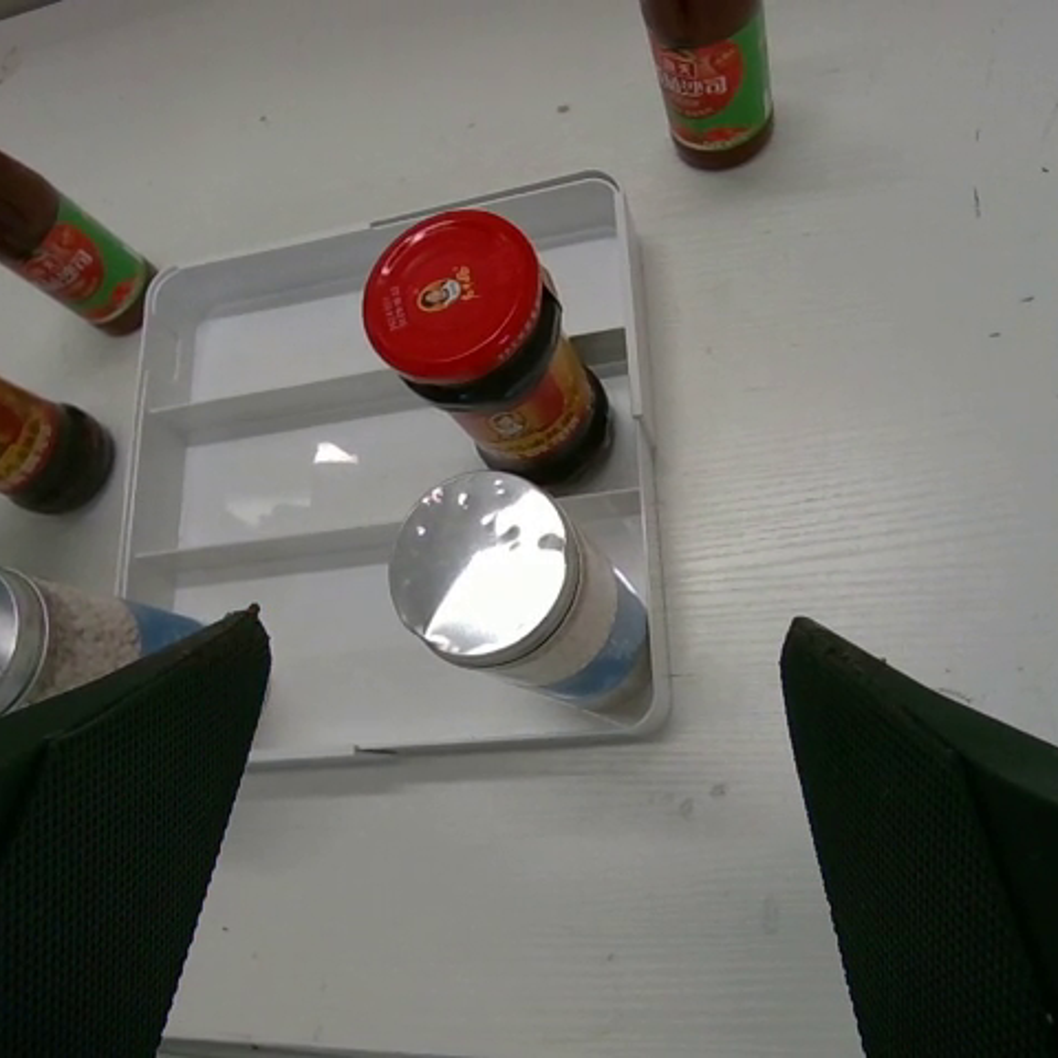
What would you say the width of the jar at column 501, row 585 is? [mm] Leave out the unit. 53
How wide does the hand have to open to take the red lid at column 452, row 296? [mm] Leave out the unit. 64
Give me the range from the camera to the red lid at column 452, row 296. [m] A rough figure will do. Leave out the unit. 0.30
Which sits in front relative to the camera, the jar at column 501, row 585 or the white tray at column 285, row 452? jar
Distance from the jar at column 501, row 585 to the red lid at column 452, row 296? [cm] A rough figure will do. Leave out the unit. 11
